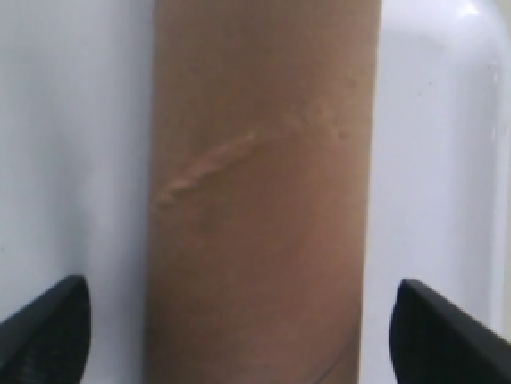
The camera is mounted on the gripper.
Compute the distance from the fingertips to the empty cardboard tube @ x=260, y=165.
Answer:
around 4.6cm
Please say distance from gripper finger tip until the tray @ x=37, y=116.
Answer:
around 7.1cm
